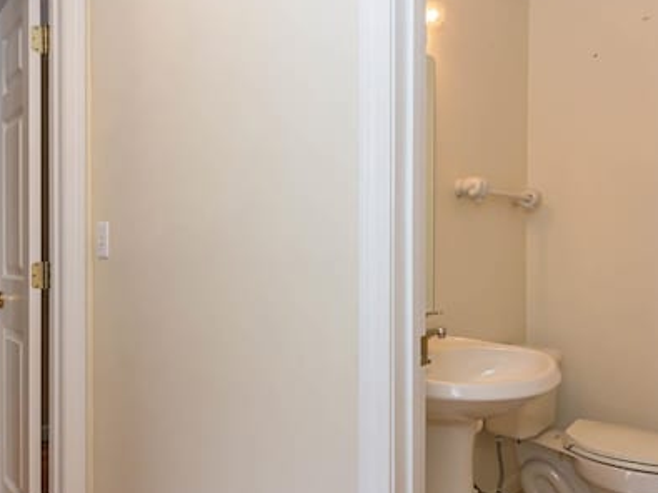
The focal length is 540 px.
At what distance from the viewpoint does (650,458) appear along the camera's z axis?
6.27 ft

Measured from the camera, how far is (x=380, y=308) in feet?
3.03

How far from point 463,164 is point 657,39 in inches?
38.5

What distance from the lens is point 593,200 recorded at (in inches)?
99.7

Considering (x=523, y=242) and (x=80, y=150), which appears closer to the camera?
(x=80, y=150)

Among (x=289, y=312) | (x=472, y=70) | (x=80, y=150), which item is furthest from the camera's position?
(x=472, y=70)

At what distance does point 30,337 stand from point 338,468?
1180mm

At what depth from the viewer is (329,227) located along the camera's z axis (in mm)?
1021

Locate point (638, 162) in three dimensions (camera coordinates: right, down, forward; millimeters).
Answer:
(1304, -355, 2430)

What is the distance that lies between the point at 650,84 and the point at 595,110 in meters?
0.22

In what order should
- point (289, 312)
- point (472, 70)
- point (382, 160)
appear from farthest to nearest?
point (472, 70)
point (289, 312)
point (382, 160)

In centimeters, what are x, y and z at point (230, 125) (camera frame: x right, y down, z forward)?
(-22, -27, 121)

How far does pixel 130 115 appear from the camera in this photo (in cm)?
151

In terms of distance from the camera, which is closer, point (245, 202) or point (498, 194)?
point (245, 202)

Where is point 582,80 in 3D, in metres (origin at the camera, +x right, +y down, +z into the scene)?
(1.13, -0.74, 2.55)

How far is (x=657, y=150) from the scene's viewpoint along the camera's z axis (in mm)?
2387

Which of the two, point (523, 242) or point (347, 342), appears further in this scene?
point (523, 242)

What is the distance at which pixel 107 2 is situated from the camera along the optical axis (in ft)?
5.23

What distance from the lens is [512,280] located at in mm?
2577

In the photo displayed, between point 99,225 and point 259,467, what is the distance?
3.03 ft

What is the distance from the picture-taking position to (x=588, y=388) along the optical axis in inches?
100

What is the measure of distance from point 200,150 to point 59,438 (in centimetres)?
105

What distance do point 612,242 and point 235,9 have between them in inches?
78.8
